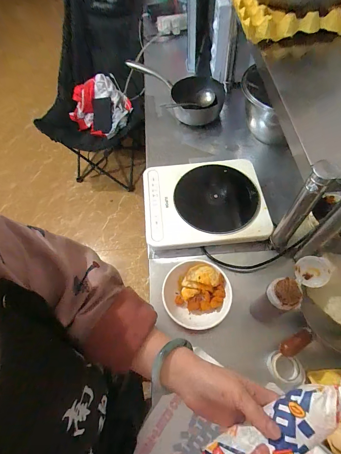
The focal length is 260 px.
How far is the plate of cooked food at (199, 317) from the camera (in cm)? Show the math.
Endpoints: (196, 259), (196, 331)
True size ≈ 15.7 cm
Size in pixels = 331 - 259 = 72 px
Depth = focal length × true size / size in pixels = 260 × 15.7 / 72 = 56.7 cm
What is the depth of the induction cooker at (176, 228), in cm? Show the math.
Endpoints: (144, 211), (265, 200)
True size ≈ 32.6 cm
Size in pixels = √((265 - 144)² + (211 - 200)²) = 121 px
Depth = focal length × true size / size in pixels = 260 × 32.6 / 121 = 70.0 cm
